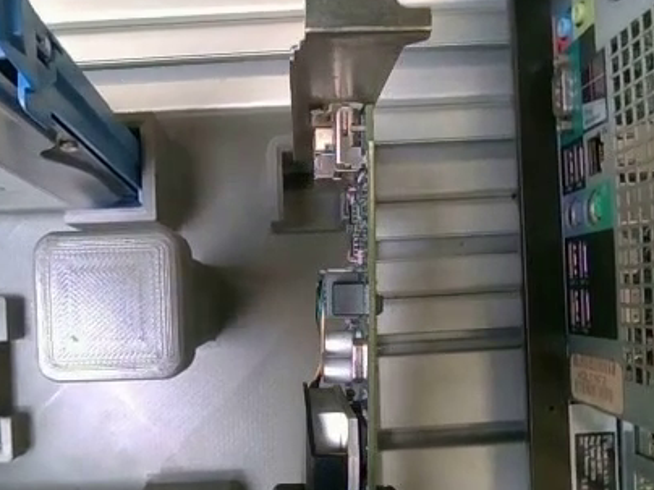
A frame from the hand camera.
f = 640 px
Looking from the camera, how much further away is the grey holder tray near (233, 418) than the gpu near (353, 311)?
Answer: 9.7cm
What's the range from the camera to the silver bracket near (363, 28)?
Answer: 13.3cm
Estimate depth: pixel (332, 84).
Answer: 16.1cm
